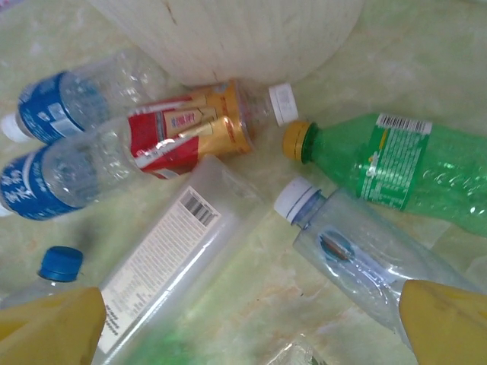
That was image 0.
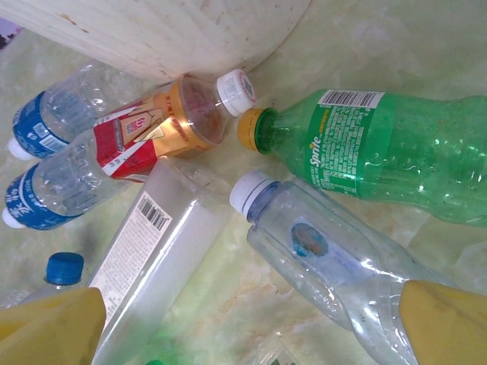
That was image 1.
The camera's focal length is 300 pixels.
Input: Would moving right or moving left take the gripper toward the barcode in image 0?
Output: right
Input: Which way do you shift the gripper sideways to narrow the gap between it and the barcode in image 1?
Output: right
